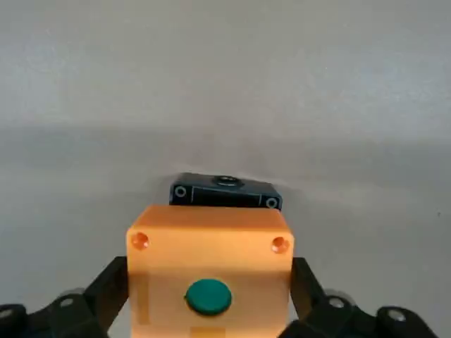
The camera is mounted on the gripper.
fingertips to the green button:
2.8 cm.
